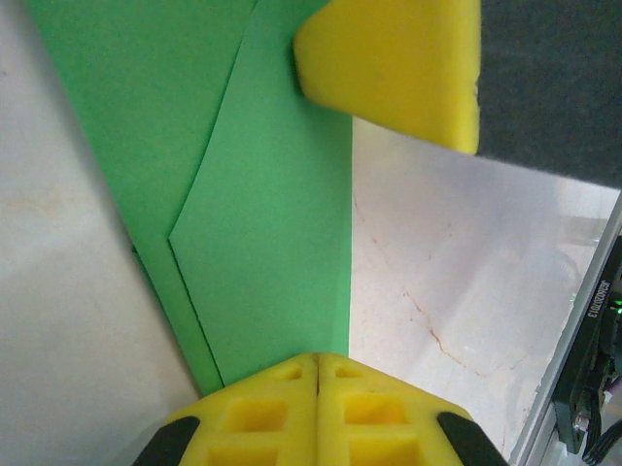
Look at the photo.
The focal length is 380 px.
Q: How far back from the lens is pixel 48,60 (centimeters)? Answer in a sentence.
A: It's 5.5 cm away.
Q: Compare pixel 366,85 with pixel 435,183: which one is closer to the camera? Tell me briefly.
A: Looks like pixel 366,85.
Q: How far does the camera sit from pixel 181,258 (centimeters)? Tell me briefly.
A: Around 6.9 cm.
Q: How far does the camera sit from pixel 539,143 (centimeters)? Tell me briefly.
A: Approximately 6.2 cm.
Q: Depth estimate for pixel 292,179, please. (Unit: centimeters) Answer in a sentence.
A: That's 8.5 cm.
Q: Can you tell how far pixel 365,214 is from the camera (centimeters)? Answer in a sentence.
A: I'd estimate 10.6 cm.
